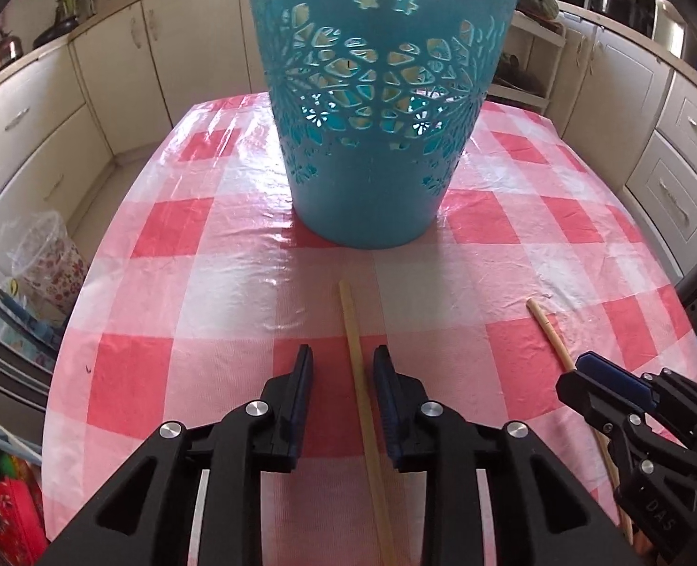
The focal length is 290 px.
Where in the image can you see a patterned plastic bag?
[47, 262]

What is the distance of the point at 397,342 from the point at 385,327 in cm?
1.0

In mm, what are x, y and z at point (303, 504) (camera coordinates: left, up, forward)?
(18, -91, 92)

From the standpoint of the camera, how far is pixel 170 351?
12.7cm

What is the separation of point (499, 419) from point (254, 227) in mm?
179

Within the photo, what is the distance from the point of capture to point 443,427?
0.07 metres

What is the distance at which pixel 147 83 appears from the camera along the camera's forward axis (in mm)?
722

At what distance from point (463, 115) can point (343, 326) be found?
0.12 metres

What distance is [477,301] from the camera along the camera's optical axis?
0.500ft

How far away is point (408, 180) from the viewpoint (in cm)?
12.6

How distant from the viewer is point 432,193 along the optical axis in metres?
0.14

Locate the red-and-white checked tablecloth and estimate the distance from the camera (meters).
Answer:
(230,267), 0.159 meters

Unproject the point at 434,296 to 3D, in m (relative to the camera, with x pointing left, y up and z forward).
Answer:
(-0.047, -0.007, 0.154)

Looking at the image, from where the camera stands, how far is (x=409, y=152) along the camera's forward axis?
0.11 meters

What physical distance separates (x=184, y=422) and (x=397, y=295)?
12.6 cm

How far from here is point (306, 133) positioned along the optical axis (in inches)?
4.48

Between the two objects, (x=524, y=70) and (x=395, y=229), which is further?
(x=524, y=70)

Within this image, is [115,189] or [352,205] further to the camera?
[115,189]

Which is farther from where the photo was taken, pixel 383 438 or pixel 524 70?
pixel 524 70

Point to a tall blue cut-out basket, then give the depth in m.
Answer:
(380, 140), 0.105 m
